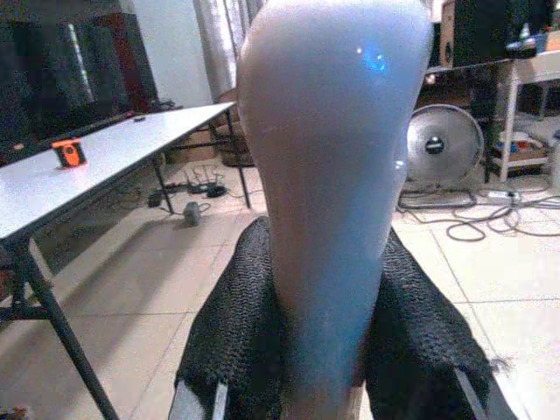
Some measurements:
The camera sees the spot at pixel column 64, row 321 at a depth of 786 mm.
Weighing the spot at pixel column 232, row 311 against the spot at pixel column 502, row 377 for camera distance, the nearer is the spot at pixel column 232, row 311.
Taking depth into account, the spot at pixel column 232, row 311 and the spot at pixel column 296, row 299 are 12 mm apart.
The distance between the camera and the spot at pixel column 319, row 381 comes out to 67 mm.
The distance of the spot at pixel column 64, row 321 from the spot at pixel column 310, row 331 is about 899 mm.
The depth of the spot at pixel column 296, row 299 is 61 mm.
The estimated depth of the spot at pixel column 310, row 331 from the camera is 62 mm.
